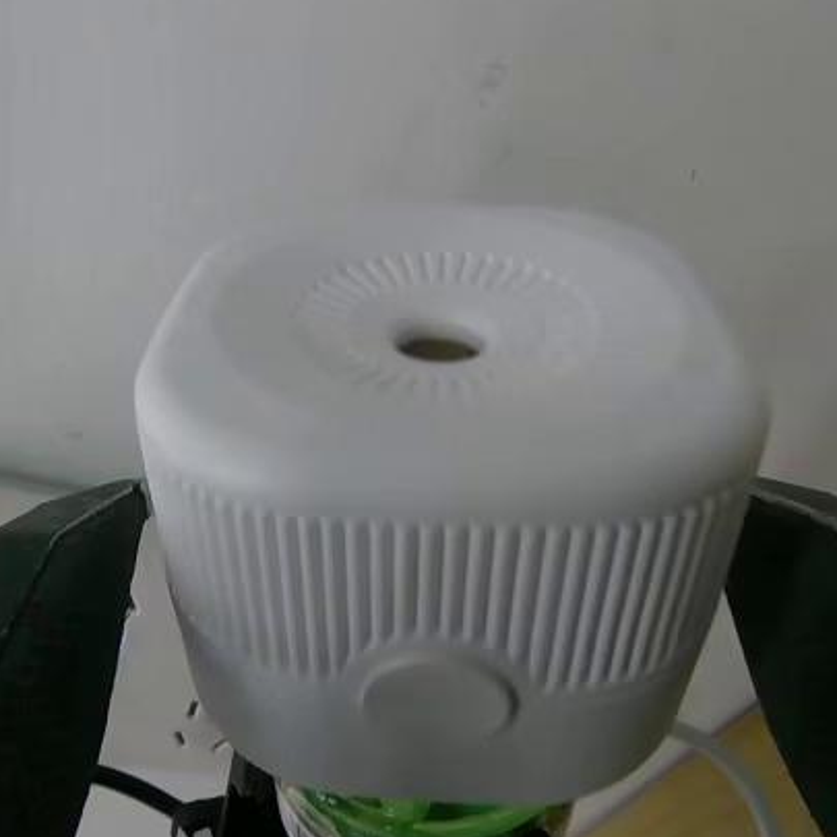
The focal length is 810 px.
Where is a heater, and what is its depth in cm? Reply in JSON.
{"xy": [449, 482], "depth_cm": 6.2}
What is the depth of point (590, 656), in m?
0.07
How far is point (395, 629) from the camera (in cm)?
6.6
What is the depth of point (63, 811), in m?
0.07
